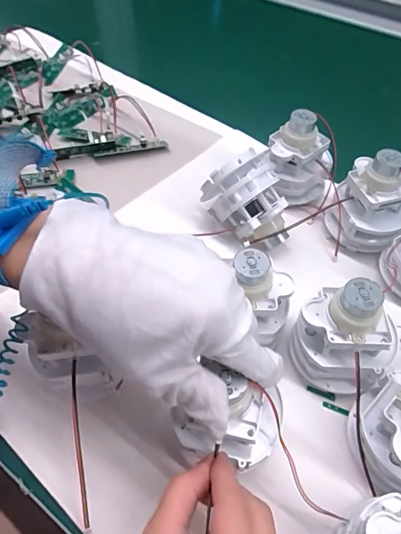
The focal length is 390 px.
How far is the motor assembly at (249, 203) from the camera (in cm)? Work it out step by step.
Endpoints: (203, 206), (272, 162)
Physical size ≈ 7.1 cm
Apparent size = √((272 - 203)² + (206 - 162)²) = 82 px
Depth = focal length × physical size / apparent size = 390 × 7.1 / 82 = 33.8 cm
